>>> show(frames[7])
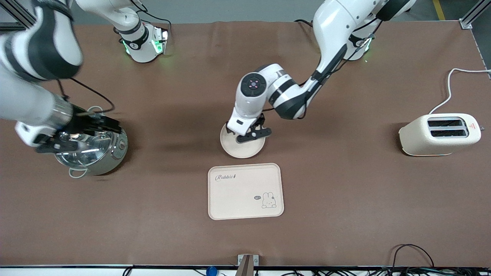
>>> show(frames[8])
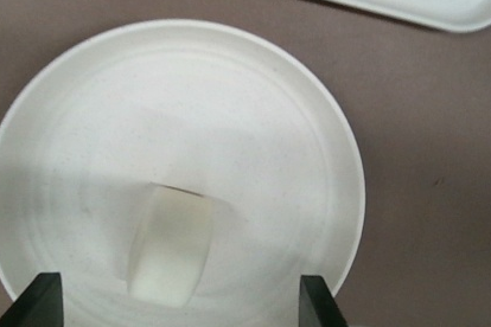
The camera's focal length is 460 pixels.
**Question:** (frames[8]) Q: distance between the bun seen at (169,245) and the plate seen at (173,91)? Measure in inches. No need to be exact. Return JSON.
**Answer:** {"value_in": 3}

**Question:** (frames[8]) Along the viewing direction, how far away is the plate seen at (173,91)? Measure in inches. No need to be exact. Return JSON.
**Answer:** {"value_in": 10}

